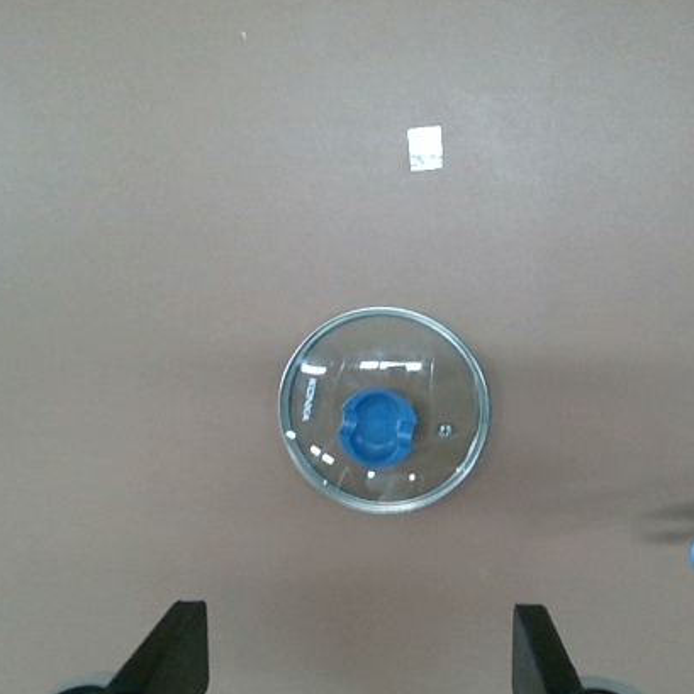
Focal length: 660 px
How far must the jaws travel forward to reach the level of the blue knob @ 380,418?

Close to 13.1 inches.

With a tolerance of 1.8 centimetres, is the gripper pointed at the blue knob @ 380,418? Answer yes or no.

yes

